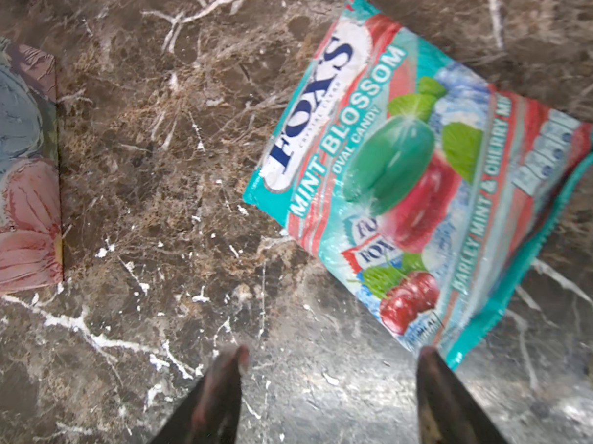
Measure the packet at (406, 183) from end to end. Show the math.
True span ≈ 13.7 cm
Endpoints: (282, 116), (536, 253)
Apparent span = √((536 − 282)² + (253 − 116)²) = 289 px
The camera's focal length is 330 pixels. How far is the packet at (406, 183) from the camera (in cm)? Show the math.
Depth = focal length × true span ÷ apparent span = 330 × 13.7 ÷ 289 = 15.6 cm
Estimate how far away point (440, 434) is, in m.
0.08
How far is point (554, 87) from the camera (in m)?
0.16
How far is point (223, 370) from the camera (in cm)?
8.4
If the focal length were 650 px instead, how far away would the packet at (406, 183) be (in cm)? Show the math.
Depth = focal length × true span ÷ apparent span = 650 × 13.7 ÷ 289 = 30.8 cm
